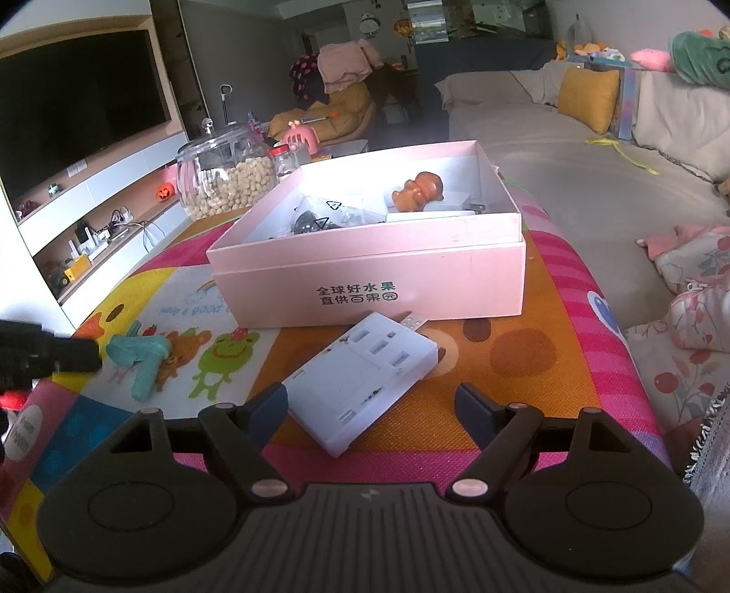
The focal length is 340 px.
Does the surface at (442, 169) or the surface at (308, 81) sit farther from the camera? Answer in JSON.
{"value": "surface at (308, 81)"}

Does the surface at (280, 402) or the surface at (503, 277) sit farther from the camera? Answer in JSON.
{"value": "surface at (503, 277)"}

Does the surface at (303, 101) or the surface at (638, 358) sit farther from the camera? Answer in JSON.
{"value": "surface at (303, 101)"}

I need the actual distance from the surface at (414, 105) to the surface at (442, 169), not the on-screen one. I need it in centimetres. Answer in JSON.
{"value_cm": 374.1}

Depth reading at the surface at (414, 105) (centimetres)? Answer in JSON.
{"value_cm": 335.3}

